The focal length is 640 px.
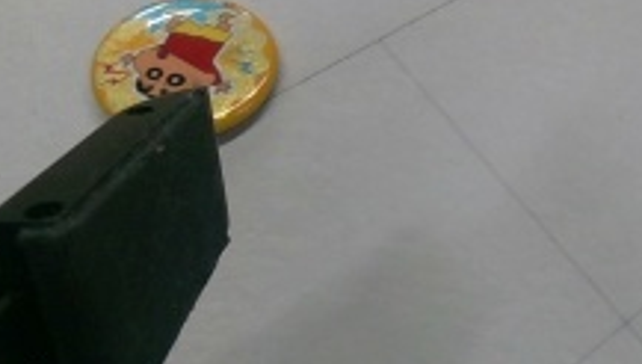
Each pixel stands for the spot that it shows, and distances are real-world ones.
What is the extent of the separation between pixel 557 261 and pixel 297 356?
0.058 m

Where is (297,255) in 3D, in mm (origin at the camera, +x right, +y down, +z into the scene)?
(-4, 16, 141)

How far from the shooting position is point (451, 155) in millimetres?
148

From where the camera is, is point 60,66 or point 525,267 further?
point 60,66

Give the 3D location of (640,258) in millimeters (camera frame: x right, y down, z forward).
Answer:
(71, 17, 132)

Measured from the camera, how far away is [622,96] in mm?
152

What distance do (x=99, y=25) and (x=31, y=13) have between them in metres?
0.018

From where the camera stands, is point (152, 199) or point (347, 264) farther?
point (347, 264)

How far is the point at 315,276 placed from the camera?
138mm

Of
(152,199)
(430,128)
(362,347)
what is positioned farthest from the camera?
(430,128)

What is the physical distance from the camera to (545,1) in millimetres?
168

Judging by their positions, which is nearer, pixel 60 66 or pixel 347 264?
pixel 347 264

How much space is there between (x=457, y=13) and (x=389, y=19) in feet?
0.060

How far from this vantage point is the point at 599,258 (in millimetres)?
133

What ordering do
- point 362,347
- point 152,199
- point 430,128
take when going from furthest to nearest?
1. point 430,128
2. point 362,347
3. point 152,199

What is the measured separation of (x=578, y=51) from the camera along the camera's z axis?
6.27 inches

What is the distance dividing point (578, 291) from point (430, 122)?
0.052 meters

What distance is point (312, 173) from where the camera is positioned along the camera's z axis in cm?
15.0

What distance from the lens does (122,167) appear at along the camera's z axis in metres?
0.078

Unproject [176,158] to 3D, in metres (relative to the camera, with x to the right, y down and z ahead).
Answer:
(-0.018, -0.003, 0.087)

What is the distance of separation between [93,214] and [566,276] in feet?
0.325

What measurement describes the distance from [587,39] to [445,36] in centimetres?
3.8

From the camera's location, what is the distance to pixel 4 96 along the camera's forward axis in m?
0.167
